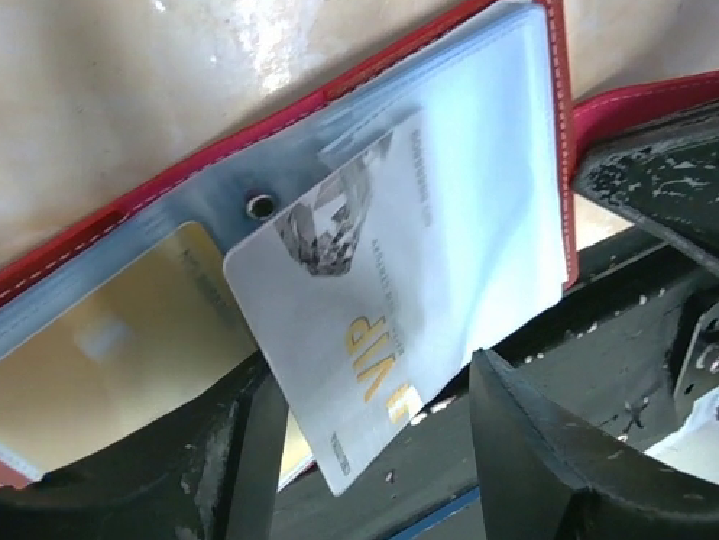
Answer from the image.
If you swept your gaze across the photo from one side edge to the other, which edge, right or left, should you start from to reach the gold card at (96,356) as late as possible?
A: right
B: left
A
Trading the positions of the gold card at (96,356) and the white credit card at (386,300), which of them, the white credit card at (386,300) or the gold card at (96,356), moves to the left?
A: the gold card
B: the white credit card
B
